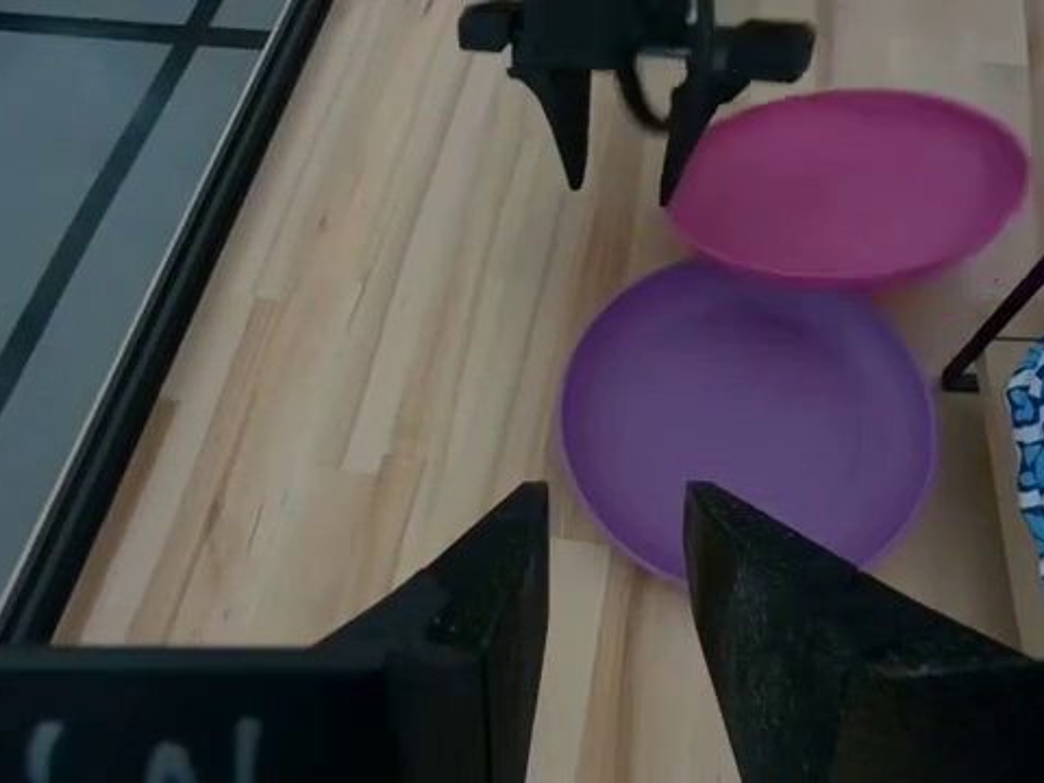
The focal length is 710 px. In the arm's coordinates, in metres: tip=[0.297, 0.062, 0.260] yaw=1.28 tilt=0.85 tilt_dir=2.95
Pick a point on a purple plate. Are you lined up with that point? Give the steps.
Purple plate: pixel (744, 388)
Going straight down, the gripper lands at: (645, 695)
Offset right in the image ≈ 0.065 m
Offset up in the image ≈ 0.160 m
Image right, in the arm's axes = (cos(yaw), sin(yaw)) = (cos(1.28), sin(1.28)) = (0.287, 0.958)
Image up, in the arm's axes = (-sin(yaw), cos(yaw)) = (-0.958, 0.287)
Move = offset right · image right + offset up · image up = 0.065 · (0.287, 0.958) + 0.160 · (-0.958, 0.287) = (-0.135, 0.108) m
New position = tip + move = (0.297, 0.062) + (-0.135, 0.108) = (0.162, 0.170) m
Length of the move = √((-0.135)² + 0.108²) = 0.173 m
Lined up (within 0.02 m)? 0.173 ≥ 0.02, so no
